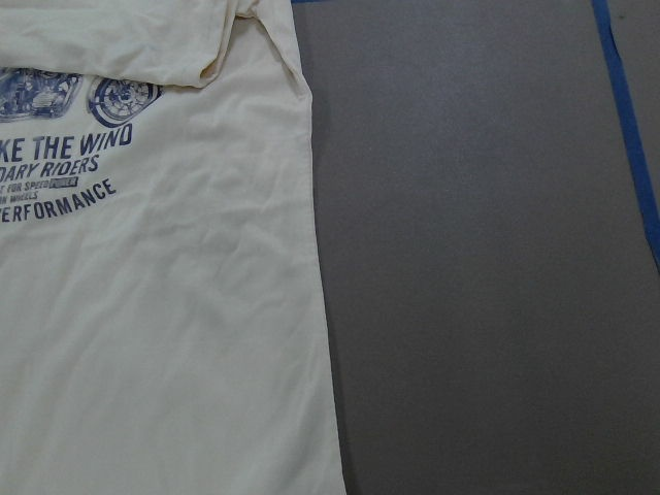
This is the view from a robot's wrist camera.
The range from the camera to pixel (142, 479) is 25 cm.
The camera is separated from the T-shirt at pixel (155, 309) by 28 cm.
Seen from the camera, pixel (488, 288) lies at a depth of 27 cm.
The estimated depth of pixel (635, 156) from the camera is 28 cm.
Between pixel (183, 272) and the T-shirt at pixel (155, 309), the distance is 3 cm.
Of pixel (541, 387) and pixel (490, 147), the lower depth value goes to pixel (541, 387).
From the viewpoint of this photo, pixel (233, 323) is 27 cm away.
